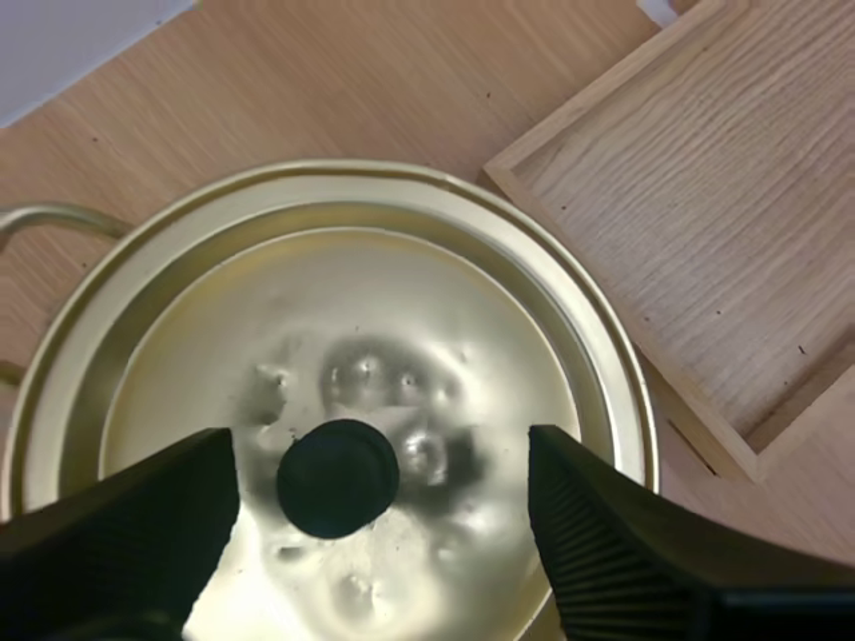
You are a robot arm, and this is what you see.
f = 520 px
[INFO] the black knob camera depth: 0.113 m
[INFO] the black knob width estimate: 0.030 m
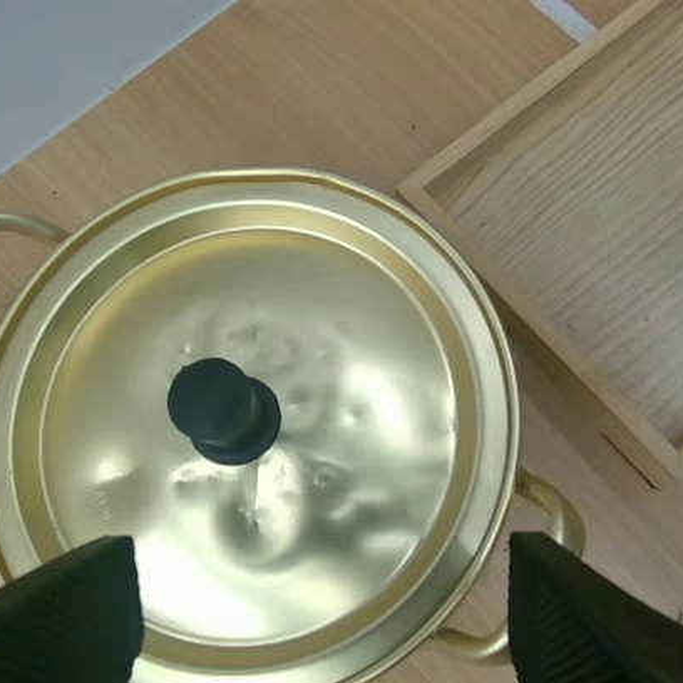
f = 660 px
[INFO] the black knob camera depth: 0.174 m
